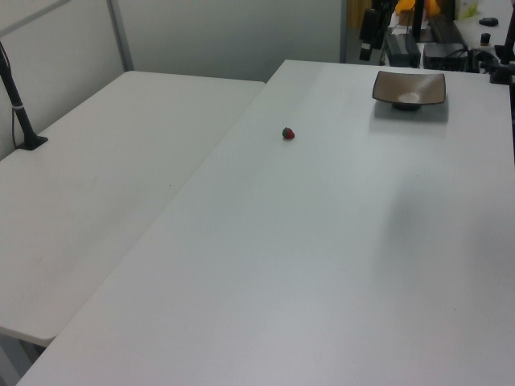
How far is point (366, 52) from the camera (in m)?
1.00
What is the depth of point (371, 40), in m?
0.96
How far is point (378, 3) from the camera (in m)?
0.96
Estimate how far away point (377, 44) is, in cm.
107.9
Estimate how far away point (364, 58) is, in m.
1.01
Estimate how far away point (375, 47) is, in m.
1.08
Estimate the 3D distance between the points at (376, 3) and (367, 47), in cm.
8.4
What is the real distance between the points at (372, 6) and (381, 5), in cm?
1.6
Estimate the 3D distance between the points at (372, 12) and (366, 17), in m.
0.01
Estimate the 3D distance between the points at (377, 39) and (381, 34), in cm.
1.2
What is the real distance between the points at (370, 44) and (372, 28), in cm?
4.4
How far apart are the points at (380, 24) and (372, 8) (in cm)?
3.5
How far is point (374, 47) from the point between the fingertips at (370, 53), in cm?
4.4
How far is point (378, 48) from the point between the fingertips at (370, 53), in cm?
4.4
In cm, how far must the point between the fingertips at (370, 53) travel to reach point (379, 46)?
4.4
